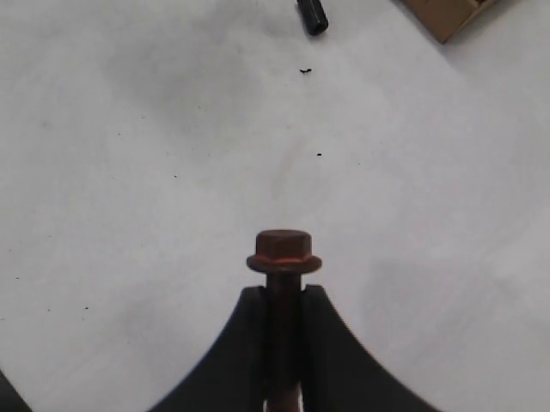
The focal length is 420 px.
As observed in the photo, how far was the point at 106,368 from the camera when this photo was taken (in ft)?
0.907

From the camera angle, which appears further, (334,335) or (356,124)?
(356,124)

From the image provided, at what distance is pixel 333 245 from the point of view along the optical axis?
319 millimetres

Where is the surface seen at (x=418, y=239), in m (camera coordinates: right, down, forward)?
(0.107, 0.040, 0.332)

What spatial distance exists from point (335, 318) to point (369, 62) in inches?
11.94

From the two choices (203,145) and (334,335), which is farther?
(203,145)

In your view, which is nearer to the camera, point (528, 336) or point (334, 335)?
point (334, 335)

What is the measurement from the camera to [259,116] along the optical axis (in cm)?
33.3

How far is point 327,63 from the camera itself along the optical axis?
0.353 meters

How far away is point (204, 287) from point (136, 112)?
0.456 ft

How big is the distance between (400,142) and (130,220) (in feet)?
0.718

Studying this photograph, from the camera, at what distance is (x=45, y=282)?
0.924 feet

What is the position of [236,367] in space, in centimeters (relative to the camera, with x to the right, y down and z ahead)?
(-0.8, 3.3, 7.8)

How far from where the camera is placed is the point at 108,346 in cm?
28.0

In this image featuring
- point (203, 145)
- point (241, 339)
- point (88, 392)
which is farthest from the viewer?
point (203, 145)

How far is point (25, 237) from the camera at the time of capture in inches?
11.25

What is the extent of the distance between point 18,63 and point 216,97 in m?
0.144

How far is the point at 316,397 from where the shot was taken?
73 millimetres

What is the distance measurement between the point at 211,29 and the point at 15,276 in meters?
0.230

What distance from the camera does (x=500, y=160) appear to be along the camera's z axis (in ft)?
1.180

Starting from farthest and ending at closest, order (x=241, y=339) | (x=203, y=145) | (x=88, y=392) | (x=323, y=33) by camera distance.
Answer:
(x=323, y=33) → (x=203, y=145) → (x=88, y=392) → (x=241, y=339)

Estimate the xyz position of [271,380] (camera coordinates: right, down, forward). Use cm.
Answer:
(-0.3, 4.6, 10.1)

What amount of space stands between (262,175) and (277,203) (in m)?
0.025
